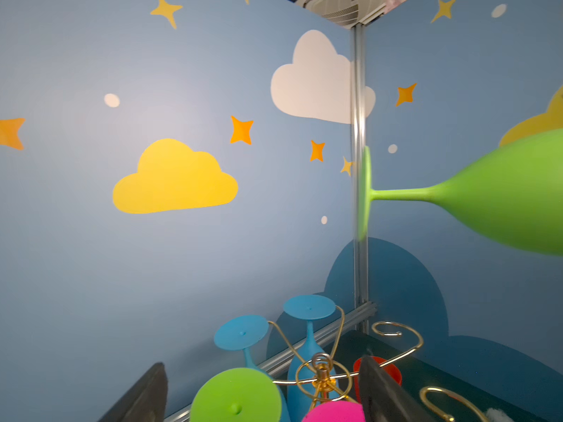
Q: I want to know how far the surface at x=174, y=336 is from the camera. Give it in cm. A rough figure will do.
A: Its depth is about 46 centimetres.
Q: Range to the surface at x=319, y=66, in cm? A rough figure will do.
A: The camera is 65 centimetres from the surface at x=319, y=66.
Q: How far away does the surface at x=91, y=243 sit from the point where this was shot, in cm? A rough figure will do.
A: Estimated at 36 centimetres.
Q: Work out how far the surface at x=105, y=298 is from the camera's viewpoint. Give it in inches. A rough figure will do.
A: Roughly 15 inches from the viewpoint.
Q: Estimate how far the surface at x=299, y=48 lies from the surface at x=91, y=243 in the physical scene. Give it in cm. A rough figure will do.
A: Just about 60 centimetres.
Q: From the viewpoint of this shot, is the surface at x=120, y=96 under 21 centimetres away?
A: nope
